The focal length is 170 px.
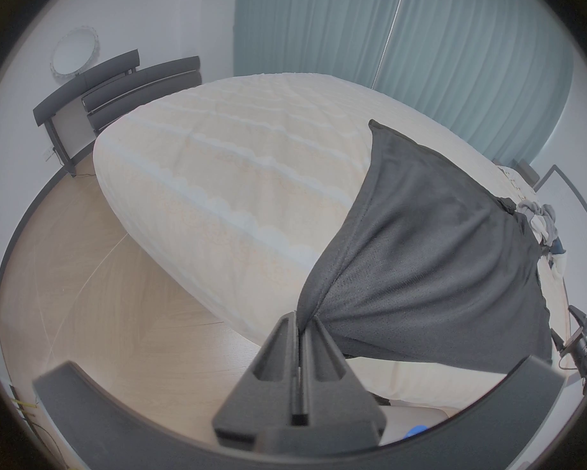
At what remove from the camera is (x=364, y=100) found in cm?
48.3

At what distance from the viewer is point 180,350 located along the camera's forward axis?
1.208 feet

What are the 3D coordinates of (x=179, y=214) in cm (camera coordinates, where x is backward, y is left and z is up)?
(-12.7, 9.8, 1.7)

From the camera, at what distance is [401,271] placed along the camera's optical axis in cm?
11.2

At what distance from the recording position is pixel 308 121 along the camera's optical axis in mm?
251

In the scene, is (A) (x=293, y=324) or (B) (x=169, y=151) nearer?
(A) (x=293, y=324)

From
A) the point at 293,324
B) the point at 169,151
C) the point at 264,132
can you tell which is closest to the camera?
the point at 293,324

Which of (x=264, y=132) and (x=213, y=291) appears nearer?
(x=213, y=291)

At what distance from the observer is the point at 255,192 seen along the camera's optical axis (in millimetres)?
144

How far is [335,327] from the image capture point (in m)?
0.100

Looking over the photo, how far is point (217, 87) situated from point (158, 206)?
0.451 m

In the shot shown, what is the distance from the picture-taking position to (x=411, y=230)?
0.135 meters

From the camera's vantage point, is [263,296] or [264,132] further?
[264,132]

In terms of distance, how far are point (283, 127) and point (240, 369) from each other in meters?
0.571

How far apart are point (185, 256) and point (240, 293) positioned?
5.6cm

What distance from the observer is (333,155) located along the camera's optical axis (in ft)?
0.651

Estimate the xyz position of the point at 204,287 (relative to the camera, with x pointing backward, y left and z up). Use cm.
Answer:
(-12.8, 7.6, -4.4)

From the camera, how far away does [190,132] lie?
191mm

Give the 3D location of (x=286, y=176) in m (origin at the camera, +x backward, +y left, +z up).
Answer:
(-0.162, 0.007, 0.059)

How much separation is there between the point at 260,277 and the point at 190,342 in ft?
1.591

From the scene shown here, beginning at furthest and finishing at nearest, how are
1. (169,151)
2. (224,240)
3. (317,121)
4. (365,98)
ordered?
(365,98)
(317,121)
(169,151)
(224,240)

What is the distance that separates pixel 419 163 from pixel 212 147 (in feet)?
0.996

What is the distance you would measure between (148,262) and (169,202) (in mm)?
568
